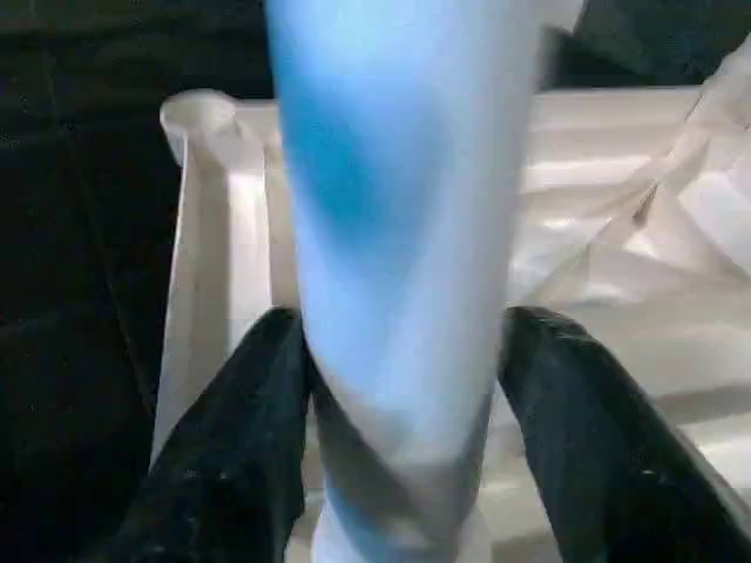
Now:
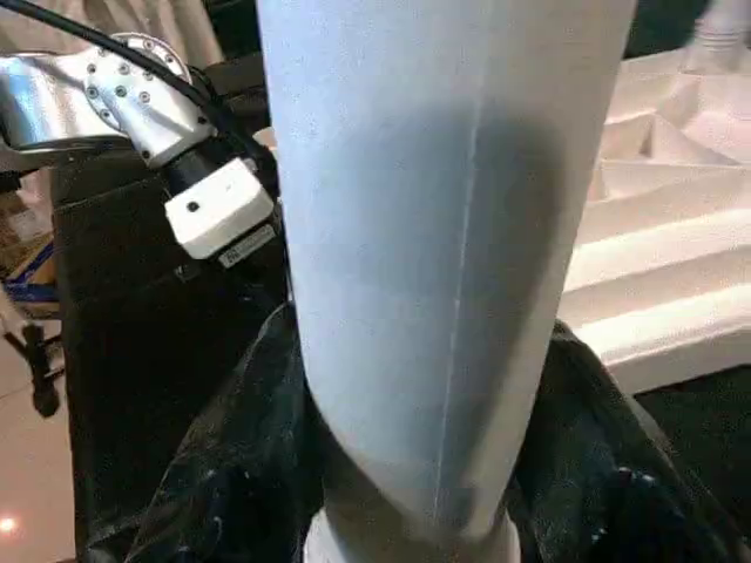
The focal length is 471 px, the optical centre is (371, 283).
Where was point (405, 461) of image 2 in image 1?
moved
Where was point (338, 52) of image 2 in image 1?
moved
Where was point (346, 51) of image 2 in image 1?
moved
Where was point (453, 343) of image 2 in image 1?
moved
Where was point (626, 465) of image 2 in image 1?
on the gripper
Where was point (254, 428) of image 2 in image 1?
on the gripper
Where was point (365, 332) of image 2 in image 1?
moved
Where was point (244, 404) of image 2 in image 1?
on the gripper
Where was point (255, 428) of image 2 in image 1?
on the gripper
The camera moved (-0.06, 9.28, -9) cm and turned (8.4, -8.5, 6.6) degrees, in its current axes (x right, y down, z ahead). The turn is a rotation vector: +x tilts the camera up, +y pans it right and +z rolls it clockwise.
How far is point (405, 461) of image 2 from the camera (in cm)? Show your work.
In image 1: it moved, so can't triangulate
Estimated depth ≈ 6.7 cm
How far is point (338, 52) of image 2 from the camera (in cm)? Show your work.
In image 1: it moved, so can't triangulate
Estimated depth ≈ 4.4 cm
